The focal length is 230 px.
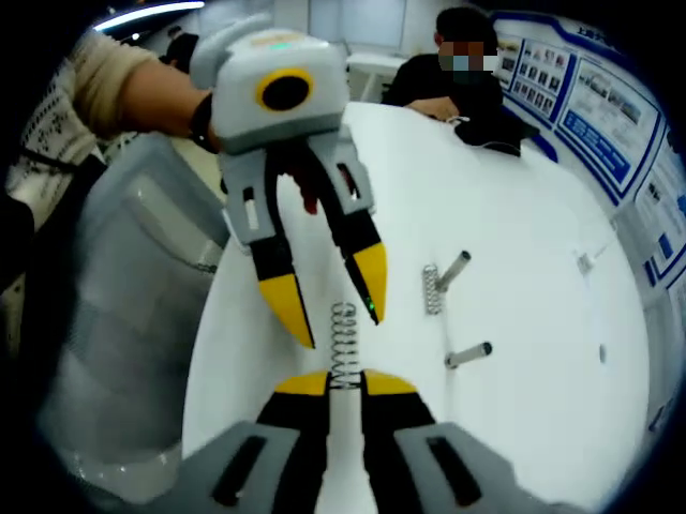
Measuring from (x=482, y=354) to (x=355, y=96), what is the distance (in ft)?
9.49

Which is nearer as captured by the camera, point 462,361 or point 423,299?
point 462,361

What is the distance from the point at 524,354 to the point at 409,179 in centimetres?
29.3

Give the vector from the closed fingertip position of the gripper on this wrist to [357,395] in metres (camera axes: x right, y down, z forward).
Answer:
(0.005, 0.048, 0.040)

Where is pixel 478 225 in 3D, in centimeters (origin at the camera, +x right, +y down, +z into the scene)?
(18.7, -5.6, 27.9)

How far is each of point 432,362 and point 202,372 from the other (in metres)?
0.21

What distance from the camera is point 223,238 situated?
25.4 cm

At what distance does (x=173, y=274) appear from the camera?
0.724ft

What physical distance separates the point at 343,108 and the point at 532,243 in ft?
1.13

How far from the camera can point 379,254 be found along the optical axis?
13.0cm

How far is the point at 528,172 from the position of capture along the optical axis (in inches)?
16.20

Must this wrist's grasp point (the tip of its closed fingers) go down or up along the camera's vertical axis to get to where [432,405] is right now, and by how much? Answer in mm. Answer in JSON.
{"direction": "down", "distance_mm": 62}

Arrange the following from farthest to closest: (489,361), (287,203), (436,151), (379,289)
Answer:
(436,151) > (287,203) > (489,361) > (379,289)

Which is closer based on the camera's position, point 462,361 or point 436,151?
point 462,361

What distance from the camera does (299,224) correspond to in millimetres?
260

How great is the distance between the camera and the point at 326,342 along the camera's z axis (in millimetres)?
189

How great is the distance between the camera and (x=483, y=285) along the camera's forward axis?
0.23m

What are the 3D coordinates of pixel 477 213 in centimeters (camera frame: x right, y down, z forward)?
(19.7, -7.6, 29.3)

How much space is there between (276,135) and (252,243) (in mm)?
65

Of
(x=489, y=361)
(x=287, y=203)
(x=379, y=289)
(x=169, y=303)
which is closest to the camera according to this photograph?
(x=379, y=289)

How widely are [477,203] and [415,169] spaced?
4.59 inches

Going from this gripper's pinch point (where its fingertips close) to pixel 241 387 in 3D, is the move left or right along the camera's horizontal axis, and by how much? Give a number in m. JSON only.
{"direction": "left", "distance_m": 0.096}

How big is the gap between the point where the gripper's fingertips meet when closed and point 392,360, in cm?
7.1

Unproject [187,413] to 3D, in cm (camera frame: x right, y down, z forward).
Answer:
(-15.1, 14.1, 13.6)

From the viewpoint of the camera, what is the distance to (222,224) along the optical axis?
0.25 metres

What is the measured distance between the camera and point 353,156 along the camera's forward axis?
0.13m

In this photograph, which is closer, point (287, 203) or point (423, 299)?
point (423, 299)
